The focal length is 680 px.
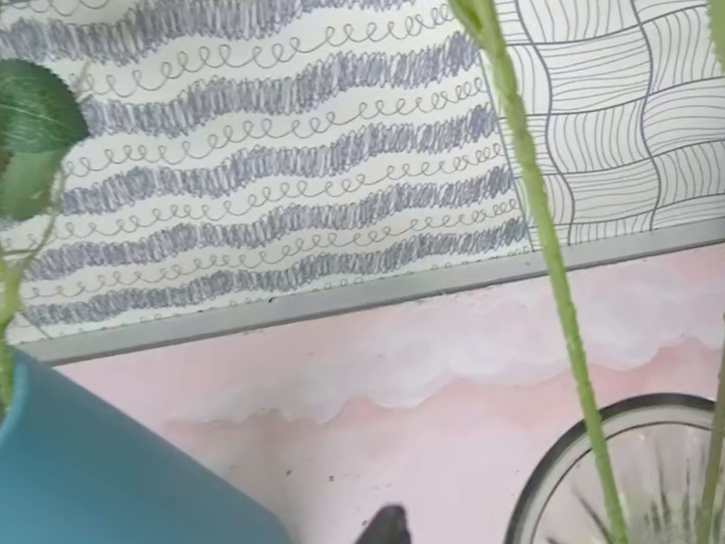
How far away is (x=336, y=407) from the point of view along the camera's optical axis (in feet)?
1.713

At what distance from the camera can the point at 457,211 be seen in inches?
20.53

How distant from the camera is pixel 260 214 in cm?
54.6

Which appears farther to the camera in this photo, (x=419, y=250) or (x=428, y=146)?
(x=419, y=250)

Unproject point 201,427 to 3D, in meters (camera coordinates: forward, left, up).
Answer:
(0.557, 0.101, -0.096)

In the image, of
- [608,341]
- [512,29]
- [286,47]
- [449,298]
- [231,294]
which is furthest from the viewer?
[231,294]

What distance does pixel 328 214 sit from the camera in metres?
0.539

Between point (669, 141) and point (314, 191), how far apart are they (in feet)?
0.851

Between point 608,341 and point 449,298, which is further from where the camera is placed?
point 449,298

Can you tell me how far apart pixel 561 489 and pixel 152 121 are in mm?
367

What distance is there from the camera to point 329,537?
471 mm

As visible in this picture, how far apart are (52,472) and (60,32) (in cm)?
24.2

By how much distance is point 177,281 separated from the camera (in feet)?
2.023

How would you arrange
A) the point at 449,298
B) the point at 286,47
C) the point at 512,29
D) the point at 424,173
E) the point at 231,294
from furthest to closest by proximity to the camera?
the point at 231,294 > the point at 449,298 > the point at 424,173 > the point at 286,47 > the point at 512,29

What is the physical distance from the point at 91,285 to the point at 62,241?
50 millimetres

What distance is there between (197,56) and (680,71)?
0.302m

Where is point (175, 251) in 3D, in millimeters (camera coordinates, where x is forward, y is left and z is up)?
(587, 132, 20)

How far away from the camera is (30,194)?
0.287 metres

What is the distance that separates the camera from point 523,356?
48.3cm

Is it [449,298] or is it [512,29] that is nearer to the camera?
[512,29]

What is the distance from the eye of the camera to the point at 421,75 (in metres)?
0.430

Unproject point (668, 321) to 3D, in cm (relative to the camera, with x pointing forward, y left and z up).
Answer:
(45.0, -21.2, -3.6)

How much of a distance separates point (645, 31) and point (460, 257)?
24.0 centimetres
